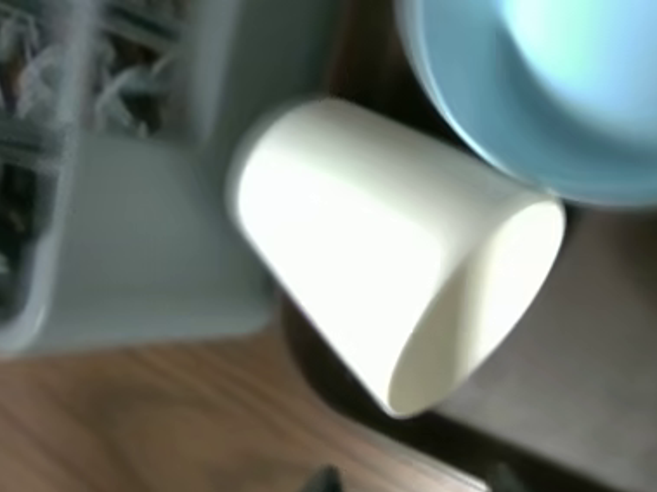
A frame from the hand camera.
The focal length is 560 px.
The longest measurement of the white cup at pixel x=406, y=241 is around 9.6 cm.
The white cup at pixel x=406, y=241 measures 6.0 cm across.
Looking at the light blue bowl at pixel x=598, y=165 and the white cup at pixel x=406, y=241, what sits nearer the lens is the white cup.
